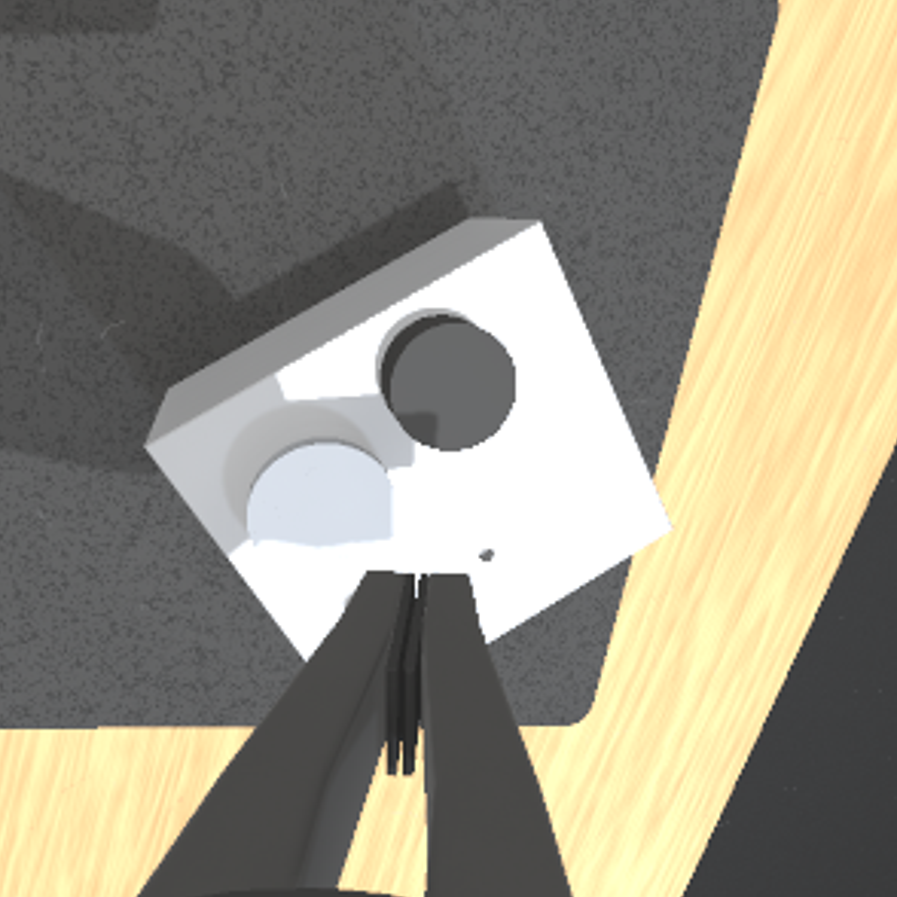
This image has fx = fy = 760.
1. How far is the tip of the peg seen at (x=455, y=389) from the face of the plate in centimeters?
roughly 1.6 cm
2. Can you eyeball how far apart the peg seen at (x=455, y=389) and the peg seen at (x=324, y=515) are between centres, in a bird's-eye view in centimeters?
roughly 4.8 cm
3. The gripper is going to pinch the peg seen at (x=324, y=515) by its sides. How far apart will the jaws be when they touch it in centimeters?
roughly 4.0 cm
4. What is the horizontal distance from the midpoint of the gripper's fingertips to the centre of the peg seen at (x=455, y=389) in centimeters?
roughly 4.4 cm
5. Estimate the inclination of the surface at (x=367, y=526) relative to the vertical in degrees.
roughly 90 degrees
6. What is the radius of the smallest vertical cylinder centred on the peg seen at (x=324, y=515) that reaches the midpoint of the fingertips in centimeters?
roughly 1.5 cm
